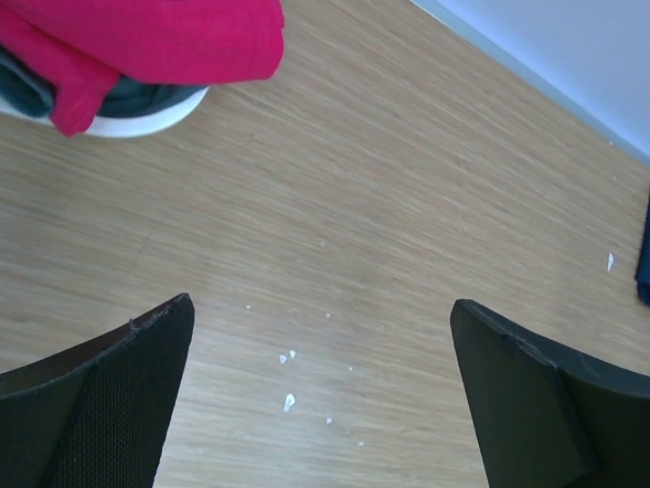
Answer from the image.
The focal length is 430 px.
So how far is the bright pink t-shirt at (148, 28) from the small white basket at (126, 125)? Give it in cm.
Answer:
7
So how far is the point at (373, 34) from the dark fabric at (14, 87)? Give it in cm.
Answer:
37
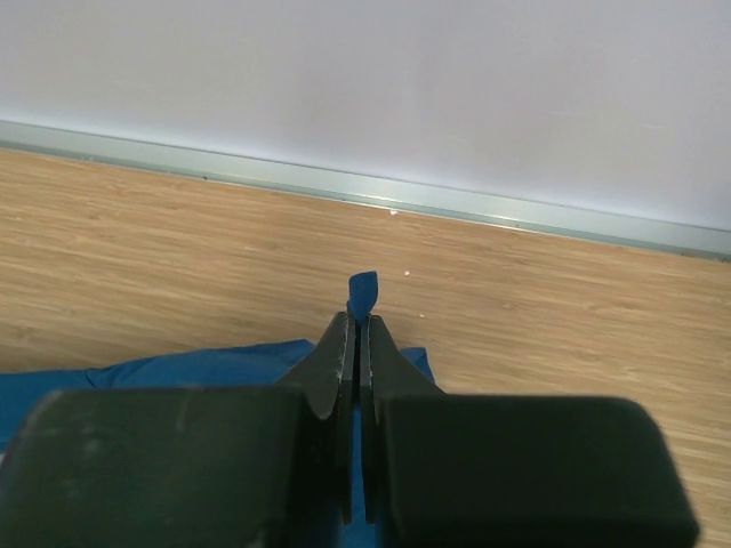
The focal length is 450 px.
So how far is the point at (98, 196) from the point at (107, 501)? Give it in cm.
Answer:
44
So how far is the back wall at (366, 80) from the point at (636, 320)? Give it in cm.
Answer:
28
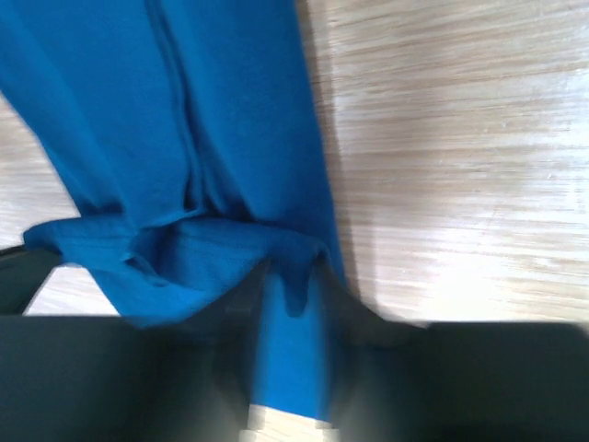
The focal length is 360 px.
So how far is the point at (109, 244) from the shirt at (213, 110)? Give it in cm.
Answer:
12
So how far is the point at (119, 98) from the point at (278, 168)? Give it in cm.
Answer:
8
